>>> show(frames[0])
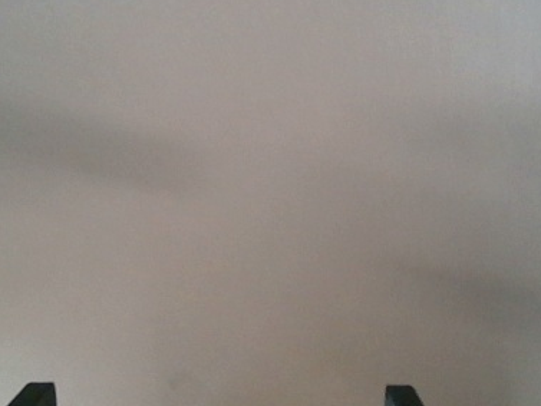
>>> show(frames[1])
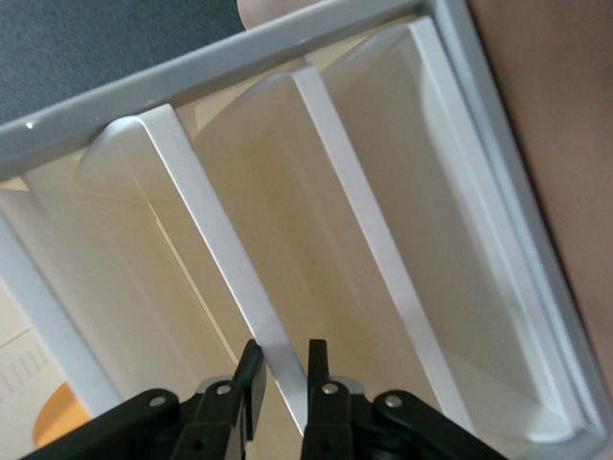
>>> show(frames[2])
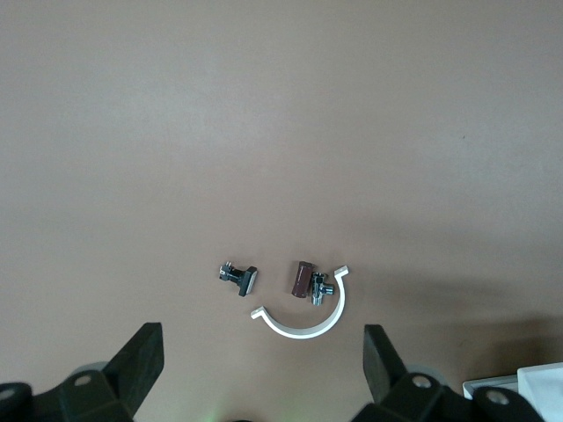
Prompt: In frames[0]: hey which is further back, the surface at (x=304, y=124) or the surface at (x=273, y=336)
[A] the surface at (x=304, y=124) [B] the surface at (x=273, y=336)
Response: [B] the surface at (x=273, y=336)

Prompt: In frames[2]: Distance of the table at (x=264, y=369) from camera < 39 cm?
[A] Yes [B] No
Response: [B] No

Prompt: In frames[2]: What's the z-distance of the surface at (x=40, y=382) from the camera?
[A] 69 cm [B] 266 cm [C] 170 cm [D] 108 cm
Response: [A] 69 cm

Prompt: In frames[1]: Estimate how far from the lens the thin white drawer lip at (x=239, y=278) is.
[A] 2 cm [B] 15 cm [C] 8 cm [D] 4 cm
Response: [B] 15 cm

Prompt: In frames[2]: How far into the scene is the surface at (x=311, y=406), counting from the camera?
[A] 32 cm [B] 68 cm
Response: [B] 68 cm

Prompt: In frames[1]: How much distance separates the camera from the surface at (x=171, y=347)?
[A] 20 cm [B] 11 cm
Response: [A] 20 cm

